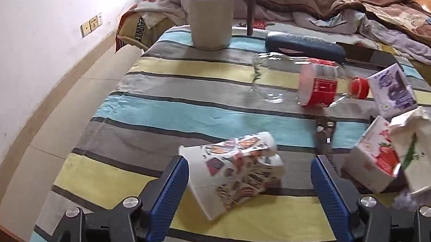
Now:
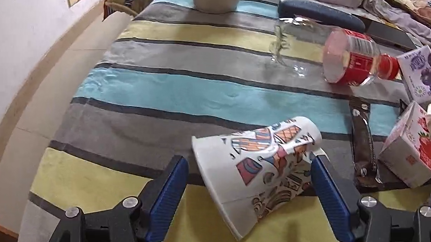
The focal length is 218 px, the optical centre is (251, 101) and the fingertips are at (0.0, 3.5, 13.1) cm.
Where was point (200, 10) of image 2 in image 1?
[197, 47]
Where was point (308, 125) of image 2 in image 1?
[267, 137]
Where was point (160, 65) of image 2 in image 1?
[162, 94]
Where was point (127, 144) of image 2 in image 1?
[134, 151]
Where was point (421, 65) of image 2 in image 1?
[389, 82]
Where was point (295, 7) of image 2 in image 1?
[279, 41]
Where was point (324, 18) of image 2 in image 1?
[304, 49]
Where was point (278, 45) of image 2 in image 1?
[253, 77]
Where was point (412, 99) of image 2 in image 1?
[378, 114]
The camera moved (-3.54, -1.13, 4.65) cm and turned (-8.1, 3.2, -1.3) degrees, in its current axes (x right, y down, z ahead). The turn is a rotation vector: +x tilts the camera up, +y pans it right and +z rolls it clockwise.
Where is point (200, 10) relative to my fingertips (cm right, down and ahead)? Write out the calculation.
In image 1: (197, 47)
Lens distortion: too large to triangulate
Depth ≈ 30.1 cm
Right of the camera ≈ -7.7 cm
Down from the camera ≈ -13.8 cm
From the fingertips = (right, down, depth) - fingertips = (-7.7, -13.8, 30.1) - (0.0, 3.5, 13.1) = (-7.7, -17.3, 17.0) cm
Between the fingers? no
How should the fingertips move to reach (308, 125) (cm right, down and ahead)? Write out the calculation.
In image 1: (267, 137)
Lens distortion: small
Without the rotation = (267, 137) rotated by (8.1, -3.2, 1.3) degrees = (254, 106)
Disparity in x = 254 - 308 = -54 px
Pixels from centre = 254 - 251 = 3 px
Depth = (focal length * move right - pixels from centre * move ahead) / disparity = (218 * (-3.54) - 3 * 4.65) / (-54) = (-771.72 - 13.95) / (-54) = -785.67 / (-54) = 14.5 cm
Right of the camera ≈ 4.0 cm
Down from the camera ≈ 1.7 cm
From the fingertips = (right, down, depth) - fingertips = (4.0, 1.7, 14.5) - (0.0, 3.5, 13.1) = (4.0, -1.8, 1.4) cm
Between the fingers? no
